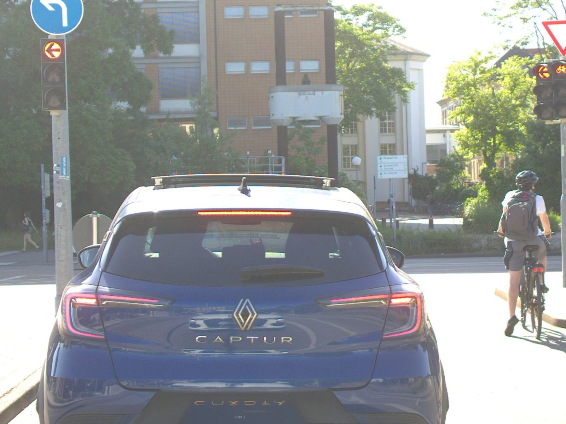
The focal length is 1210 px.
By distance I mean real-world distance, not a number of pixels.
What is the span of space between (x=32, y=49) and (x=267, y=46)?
3026 cm

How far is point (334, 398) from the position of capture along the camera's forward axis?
15.9 ft

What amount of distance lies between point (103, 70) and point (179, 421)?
165 feet

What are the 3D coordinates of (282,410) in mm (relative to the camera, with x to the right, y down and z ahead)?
(-3, 813, 4992)

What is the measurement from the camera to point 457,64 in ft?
257

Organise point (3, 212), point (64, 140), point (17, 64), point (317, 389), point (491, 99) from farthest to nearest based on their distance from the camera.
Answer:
point (491, 99)
point (3, 212)
point (64, 140)
point (17, 64)
point (317, 389)

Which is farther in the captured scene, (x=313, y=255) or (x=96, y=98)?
(x=96, y=98)

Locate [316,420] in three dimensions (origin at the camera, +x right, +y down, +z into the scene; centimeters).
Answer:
(13, 83, 482)

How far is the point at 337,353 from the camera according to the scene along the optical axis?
491cm

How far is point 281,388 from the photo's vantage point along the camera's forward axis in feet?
15.9

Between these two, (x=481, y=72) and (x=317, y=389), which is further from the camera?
(x=481, y=72)

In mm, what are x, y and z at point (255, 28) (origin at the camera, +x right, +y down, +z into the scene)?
(-1823, -11959, 79461)

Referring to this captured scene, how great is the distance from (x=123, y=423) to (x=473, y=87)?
7566cm

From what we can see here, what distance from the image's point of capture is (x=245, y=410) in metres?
4.96

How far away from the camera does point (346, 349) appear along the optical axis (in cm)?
492

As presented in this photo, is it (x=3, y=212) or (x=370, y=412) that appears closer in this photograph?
(x=370, y=412)

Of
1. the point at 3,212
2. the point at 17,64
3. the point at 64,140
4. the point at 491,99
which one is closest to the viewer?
the point at 17,64

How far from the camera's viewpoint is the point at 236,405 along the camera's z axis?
4882 millimetres

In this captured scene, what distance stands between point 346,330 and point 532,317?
28.1 ft

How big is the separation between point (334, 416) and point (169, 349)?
2.34ft

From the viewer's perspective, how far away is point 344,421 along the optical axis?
485cm

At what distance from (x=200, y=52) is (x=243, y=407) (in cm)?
7583

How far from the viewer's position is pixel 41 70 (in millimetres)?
60061
